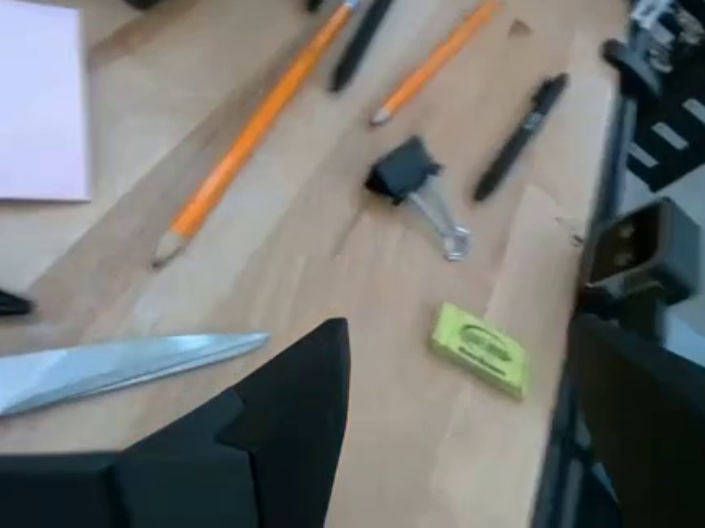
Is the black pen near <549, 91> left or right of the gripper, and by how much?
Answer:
7.6 centimetres to the right
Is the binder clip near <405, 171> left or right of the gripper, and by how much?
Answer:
1.1 centimetres to the left
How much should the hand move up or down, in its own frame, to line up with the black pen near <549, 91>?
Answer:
3.1 centimetres up
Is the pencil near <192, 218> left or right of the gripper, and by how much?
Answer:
8.4 centimetres to the left
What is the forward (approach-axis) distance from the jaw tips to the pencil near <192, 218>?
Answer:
7.4 centimetres
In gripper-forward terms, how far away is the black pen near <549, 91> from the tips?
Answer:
23.7 centimetres
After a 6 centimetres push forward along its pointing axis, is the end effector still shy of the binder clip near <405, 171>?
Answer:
yes
